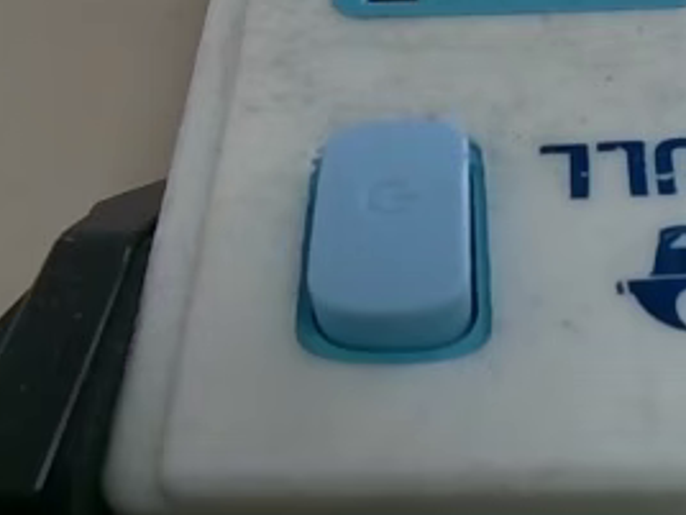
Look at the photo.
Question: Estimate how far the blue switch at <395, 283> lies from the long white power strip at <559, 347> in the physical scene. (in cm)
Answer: about 1cm

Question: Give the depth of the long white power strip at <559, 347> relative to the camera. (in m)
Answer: about 0.07m

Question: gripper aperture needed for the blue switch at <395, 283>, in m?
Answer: about 0.01m

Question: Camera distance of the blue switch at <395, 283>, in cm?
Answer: about 7cm

